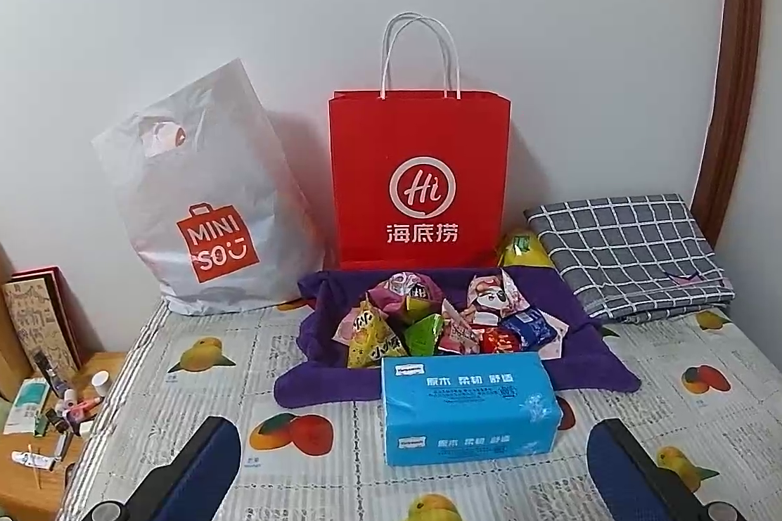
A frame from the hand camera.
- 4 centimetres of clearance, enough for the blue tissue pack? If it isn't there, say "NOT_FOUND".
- Nope
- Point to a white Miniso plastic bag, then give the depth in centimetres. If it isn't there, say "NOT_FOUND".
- 211,206, 47.1 centimetres
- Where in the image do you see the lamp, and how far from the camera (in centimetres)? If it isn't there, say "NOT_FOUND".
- NOT_FOUND
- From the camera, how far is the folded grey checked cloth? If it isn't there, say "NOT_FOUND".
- 64.3 centimetres
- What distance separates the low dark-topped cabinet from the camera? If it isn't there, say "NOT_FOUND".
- NOT_FOUND
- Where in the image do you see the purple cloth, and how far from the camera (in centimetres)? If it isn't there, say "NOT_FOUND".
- 316,389, 42.2 centimetres
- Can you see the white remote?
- Nope
